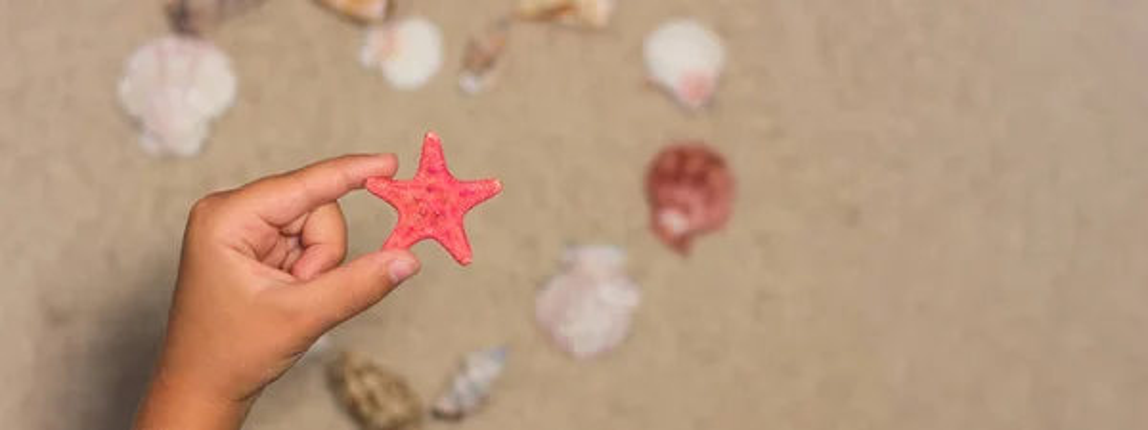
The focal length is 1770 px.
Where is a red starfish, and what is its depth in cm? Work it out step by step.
Location: (433, 203)
Opposite edges: (370, 178), (469, 243)
Apparent size = √((469 - 370)² + (243 - 178)²) = 118 px
True size ≈ 4.4 cm
Distance = focal length · true size / apparent size = 1770 · 4.4 / 118 = 66.0 cm
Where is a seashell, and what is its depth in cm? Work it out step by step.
Location: (176, 92)
Opposite edges: (155, 153), (196, 39)
Apparent size = √((196 - 155)² + (153 - 39)²) = 121 px
True size ≈ 5.7 cm
Distance = focal length · true size / apparent size = 1770 · 5.7 / 121 = 83.4 cm
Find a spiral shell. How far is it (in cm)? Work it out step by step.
Location: (471, 385)
Opposite edges: (439, 419), (506, 346)
Apparent size = √((506 - 439)² + (419 - 346)²) = 99 px
True size ≈ 4.6 cm
Distance = focal length · true size / apparent size = 1770 · 4.6 / 99 = 82.2 cm
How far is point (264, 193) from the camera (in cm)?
64.8
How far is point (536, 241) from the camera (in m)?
0.833
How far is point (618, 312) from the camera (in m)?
0.829
